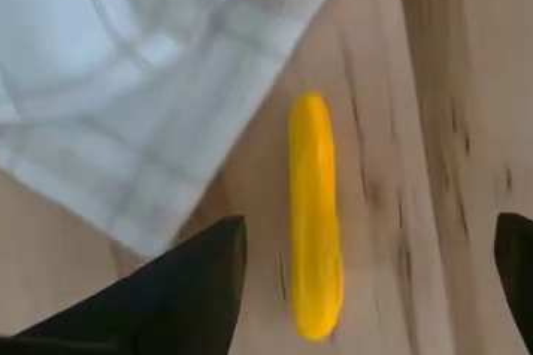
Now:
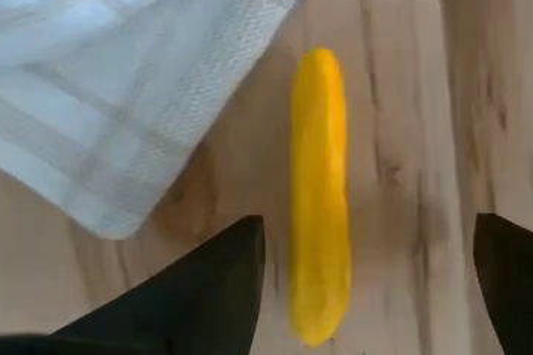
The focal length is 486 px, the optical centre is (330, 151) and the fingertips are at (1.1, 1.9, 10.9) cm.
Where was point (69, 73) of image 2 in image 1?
[108, 122]
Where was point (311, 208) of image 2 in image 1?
[307, 222]
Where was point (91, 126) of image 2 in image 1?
[127, 163]
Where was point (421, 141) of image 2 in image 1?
[399, 166]
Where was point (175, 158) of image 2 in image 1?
[195, 187]
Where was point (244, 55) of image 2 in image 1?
[249, 101]
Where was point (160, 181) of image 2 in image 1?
[184, 206]
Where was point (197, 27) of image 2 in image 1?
[210, 81]
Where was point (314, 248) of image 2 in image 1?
[311, 256]
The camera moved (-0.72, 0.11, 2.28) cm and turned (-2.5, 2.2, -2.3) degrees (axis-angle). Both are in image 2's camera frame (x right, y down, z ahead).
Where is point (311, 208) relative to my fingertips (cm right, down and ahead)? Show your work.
Match in image 1: (307, 222)
Lens distortion: small
With the camera's turn undone = (307, 222) rotated by (2.5, -2.2, 2.3) degrees = (286, 199)
Parallax in x = 286 - 311 = -25 px
Pixels from centre = 286 - 330 = -44 px
Depth = (focal length × move right - pixels from centre × move ahead) / parallax = (486 × (-0.72) - (-44) × 2.28) / (-25) = (-349.92 - (-100.32)) / (-25) = -249.6 / (-25) = 10.0 cm
Right of the camera = (x - centre x) × depth / focal length = (311 - 330) × 10.0 / 486 = -0.4 cm
Down from the camera = (y - centre y) × depth / focal length = (208 - 151) × 10.0 / 486 = 1.2 cm
Offset = (right, down, depth) - fingertips = (-0.4, 1.2, 10.0) - (1.1, 1.9, 10.9) = (-1.5, -0.7, -0.9) cm
Between the fingers? yes
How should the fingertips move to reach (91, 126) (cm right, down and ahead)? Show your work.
Match in image 1: (127, 163)
Lens distortion: small
With the camera's turn undone = (127, 163) rotated by (2.5, -2.2, 2.3) degrees = (105, 133)
Parallax in x = 105 - 91 = 14 px
Pixels from centre = 105 - 330 = -225 px
Depth = (focal length × move right - pixels from centre × move ahead) / parallax = (486 × (-0.72) - (-225) × 2.28) / 14 = (-349.92 - (-513)) / 14 = 163.08 / 14 = 11.6 cm
Right of the camera = (x - centre x) × depth / focal length = (91 - 330) × 11.6 / 486 = -5.7 cm
Down from the camera = (y - centre y) × depth / focal length = (126 - 151) × 11.6 / 486 = -0.6 cm
Offset = (right, down, depth) - fingertips = (-5.7, -0.6, 11.6) - (1.1, 1.9, 10.9) = (-6.8, -2.5, 0.7) cm
Between the fingers? no
